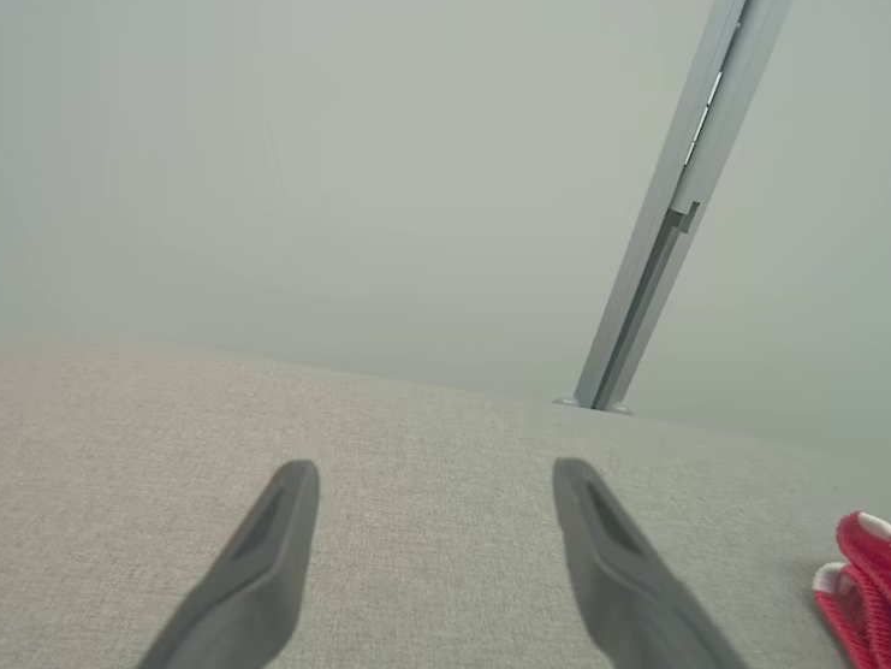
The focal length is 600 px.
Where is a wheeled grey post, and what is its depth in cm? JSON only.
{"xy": [731, 34], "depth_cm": 54.8}
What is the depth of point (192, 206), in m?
0.621
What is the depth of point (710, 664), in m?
0.065
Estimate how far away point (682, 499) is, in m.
0.346
